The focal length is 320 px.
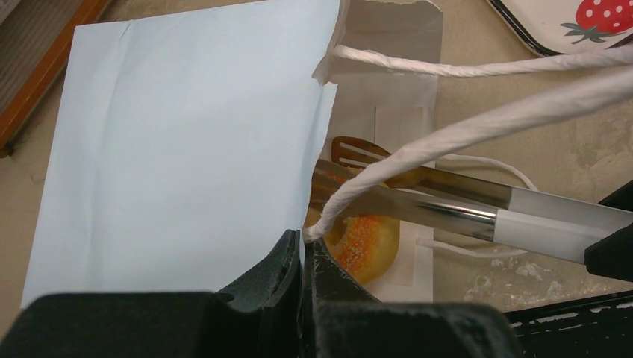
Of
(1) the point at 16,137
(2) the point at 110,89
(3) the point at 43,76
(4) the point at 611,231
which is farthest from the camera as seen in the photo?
(1) the point at 16,137

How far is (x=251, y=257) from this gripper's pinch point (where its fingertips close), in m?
0.049

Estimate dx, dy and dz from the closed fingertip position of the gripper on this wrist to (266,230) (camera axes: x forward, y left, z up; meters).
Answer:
(0.031, 0.023, -0.003)

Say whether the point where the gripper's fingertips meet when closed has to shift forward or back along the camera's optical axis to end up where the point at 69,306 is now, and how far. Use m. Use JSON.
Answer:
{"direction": "back", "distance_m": 0.116}

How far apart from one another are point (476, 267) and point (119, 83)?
0.307m

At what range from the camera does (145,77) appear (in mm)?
219

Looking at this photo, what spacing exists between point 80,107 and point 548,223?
304 mm

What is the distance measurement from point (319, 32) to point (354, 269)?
6.10 inches

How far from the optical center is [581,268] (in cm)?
24.9

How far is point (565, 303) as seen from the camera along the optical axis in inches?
9.74

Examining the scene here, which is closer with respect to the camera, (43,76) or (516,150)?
(516,150)

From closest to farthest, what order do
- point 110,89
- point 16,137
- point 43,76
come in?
point 110,89 → point 43,76 → point 16,137

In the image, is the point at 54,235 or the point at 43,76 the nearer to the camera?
the point at 54,235

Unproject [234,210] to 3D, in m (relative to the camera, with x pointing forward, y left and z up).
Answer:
(0.191, 0.052, -0.017)

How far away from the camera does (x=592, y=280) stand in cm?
24.7

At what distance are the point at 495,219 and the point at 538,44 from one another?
0.186m

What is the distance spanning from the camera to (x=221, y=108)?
201mm

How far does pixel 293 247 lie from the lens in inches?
4.56

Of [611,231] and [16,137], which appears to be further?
[16,137]

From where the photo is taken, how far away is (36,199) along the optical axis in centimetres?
36.5

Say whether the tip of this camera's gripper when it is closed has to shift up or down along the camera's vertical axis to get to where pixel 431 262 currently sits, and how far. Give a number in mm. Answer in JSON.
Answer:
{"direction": "down", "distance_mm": 44}

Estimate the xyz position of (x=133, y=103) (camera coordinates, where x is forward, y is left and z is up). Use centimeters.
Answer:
(21.8, 12.8, 5.4)

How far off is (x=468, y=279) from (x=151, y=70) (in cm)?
28.9

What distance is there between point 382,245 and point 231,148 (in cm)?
12.1

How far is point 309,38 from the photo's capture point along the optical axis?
189 mm

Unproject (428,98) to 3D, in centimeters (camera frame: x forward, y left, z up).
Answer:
(28.7, -9.6, 7.6)

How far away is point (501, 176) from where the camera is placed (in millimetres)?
271
